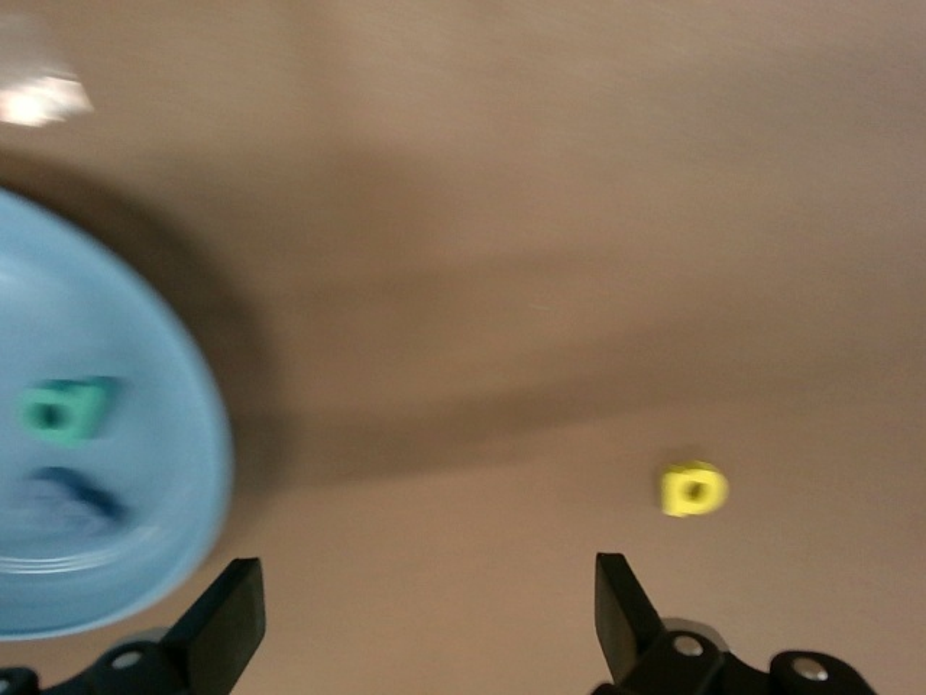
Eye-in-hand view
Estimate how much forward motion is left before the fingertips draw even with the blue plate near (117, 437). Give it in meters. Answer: Estimated 0.065 meters.
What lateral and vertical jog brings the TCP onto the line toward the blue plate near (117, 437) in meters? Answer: Go 0.133 meters left and 0.022 meters up.
